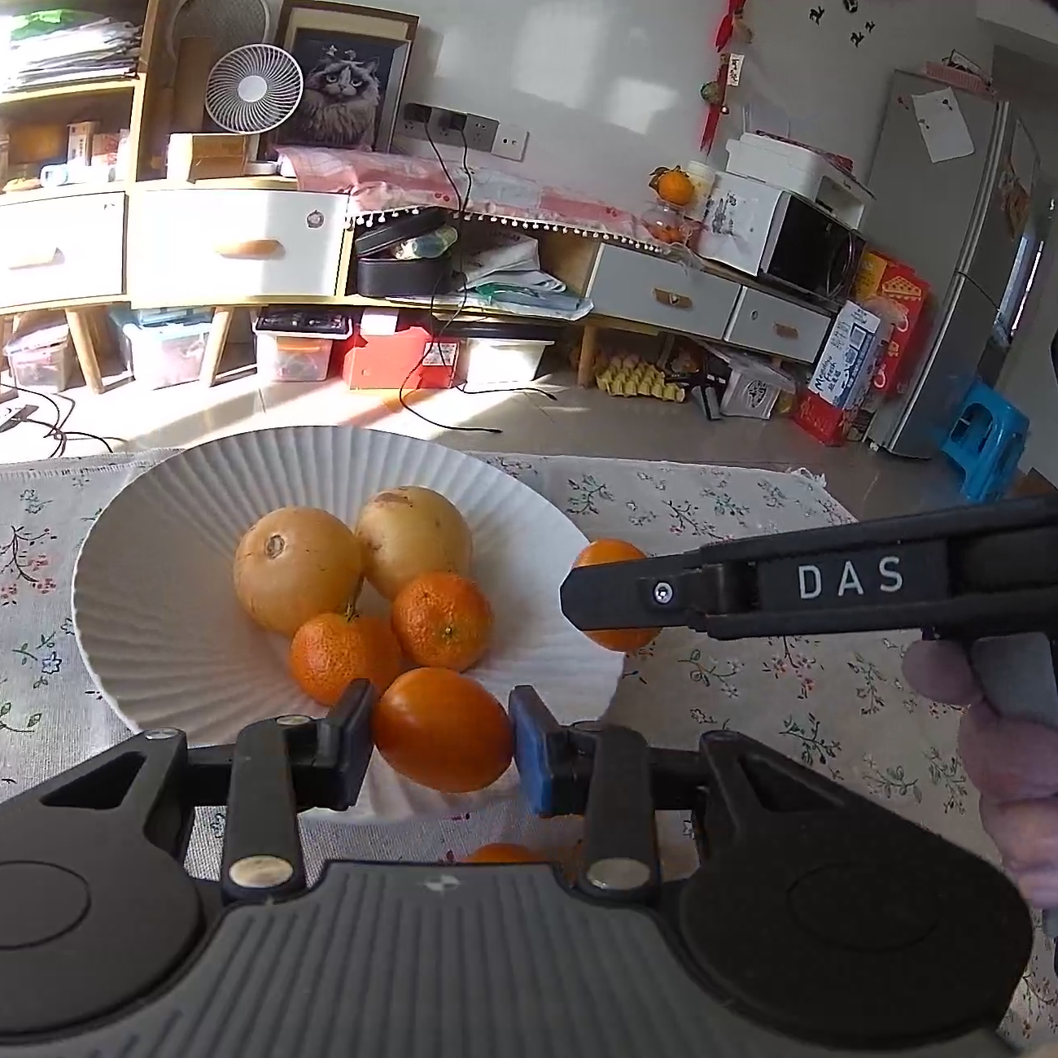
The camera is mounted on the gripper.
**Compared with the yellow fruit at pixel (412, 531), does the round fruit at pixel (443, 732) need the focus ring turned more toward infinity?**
no

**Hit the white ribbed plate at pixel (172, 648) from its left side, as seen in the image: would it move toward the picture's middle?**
yes

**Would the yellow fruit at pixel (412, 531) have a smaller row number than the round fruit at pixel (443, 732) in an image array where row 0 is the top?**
yes

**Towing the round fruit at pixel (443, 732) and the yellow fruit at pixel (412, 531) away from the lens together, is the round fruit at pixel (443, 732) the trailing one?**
yes

